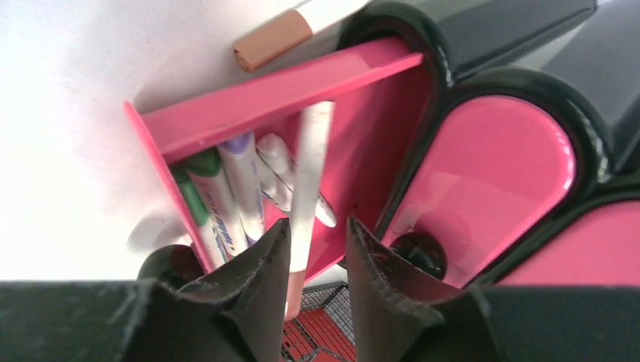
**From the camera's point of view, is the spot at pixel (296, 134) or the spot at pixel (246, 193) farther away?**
The spot at pixel (296, 134)

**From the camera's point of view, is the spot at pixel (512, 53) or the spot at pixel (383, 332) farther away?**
The spot at pixel (512, 53)

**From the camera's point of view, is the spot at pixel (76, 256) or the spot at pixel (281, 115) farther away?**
The spot at pixel (76, 256)

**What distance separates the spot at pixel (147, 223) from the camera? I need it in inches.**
6 in

